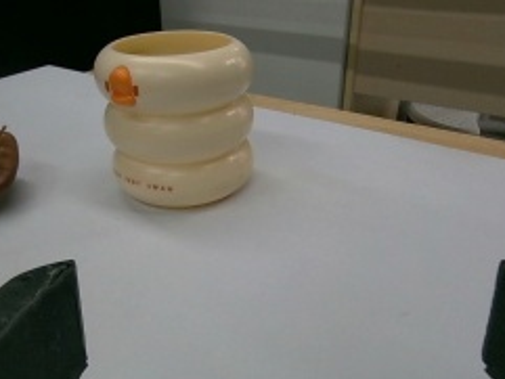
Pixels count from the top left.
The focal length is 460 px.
Prompt: the depth at the cup at pixel 172,74, in inches? Tell me briefly.
Response: 10.2in, roughly.

Prompt: Width of the cup at pixel 172,74 greater than 6in?
Response: no

